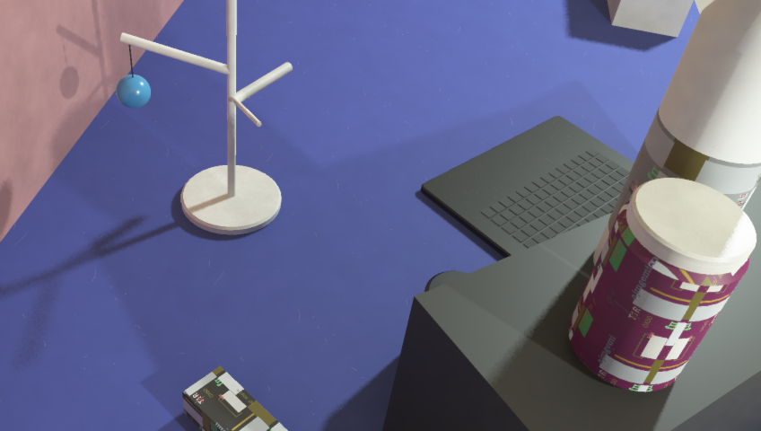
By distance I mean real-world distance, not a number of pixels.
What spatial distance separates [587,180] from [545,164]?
66 mm

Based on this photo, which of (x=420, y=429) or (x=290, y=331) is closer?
(x=420, y=429)

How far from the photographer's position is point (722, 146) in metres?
0.527

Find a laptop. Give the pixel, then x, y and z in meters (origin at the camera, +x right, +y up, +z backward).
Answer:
[532, 186], at (0.219, 0.042, -1.102)

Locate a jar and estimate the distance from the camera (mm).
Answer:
[660,282], 494 mm

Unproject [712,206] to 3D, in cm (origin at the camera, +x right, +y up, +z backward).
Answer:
(22.4, 0.6, -51.7)

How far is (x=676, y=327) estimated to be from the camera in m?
0.514

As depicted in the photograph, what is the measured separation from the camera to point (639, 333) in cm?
52.6

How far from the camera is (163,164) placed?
1.053m

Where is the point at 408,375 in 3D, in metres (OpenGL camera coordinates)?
(0.024, -0.138, -0.660)

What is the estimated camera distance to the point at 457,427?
0.616 meters

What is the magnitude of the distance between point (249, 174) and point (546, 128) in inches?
19.10

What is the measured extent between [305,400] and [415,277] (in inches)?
8.92

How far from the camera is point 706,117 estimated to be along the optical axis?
0.523 meters

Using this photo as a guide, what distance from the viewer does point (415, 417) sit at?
2.207 feet

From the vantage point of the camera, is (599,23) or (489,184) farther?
(599,23)

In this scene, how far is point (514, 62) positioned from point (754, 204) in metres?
0.692

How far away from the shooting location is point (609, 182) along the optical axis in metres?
1.133

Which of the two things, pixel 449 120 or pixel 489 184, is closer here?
pixel 489 184
